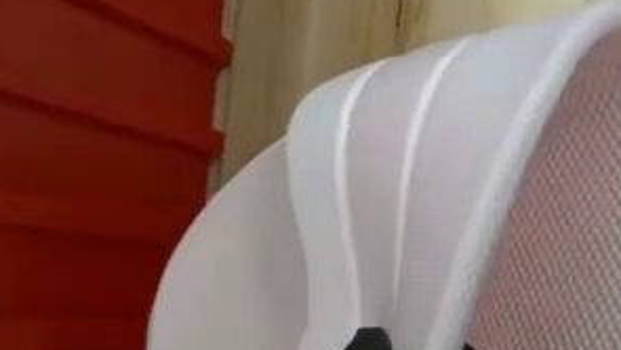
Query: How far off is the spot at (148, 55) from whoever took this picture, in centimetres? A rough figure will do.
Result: Roughly 21 centimetres.
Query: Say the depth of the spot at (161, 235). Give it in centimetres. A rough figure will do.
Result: Approximately 21 centimetres.
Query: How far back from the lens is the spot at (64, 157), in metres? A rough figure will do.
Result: About 0.18 metres.
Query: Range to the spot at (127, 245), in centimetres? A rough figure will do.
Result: Close to 20 centimetres.
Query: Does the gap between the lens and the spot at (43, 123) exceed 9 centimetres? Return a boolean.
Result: True
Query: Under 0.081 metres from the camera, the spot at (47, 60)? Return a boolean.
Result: False
